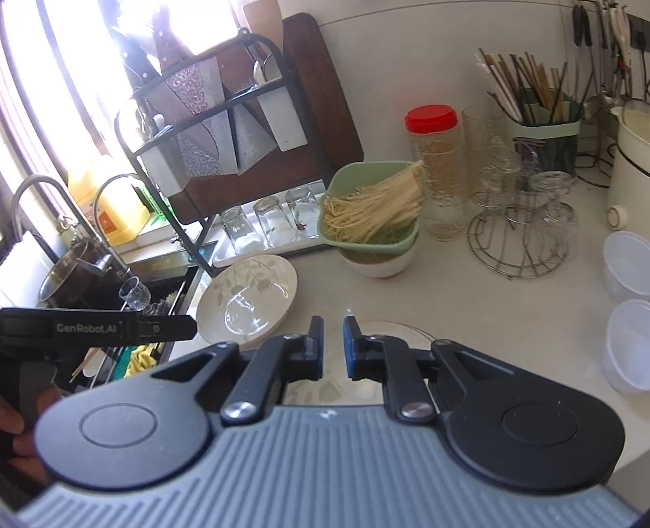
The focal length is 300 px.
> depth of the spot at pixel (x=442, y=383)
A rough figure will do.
It's 7 centimetres away.
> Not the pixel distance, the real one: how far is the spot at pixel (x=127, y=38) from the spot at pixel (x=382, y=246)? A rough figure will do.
Just about 46 centimetres.
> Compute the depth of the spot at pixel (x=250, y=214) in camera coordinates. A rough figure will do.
Looks like 56 centimetres.
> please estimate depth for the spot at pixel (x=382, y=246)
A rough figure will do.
Roughly 34 centimetres from the viewpoint.
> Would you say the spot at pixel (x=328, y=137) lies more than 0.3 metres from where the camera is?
Yep.
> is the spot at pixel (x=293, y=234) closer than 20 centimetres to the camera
Nope.
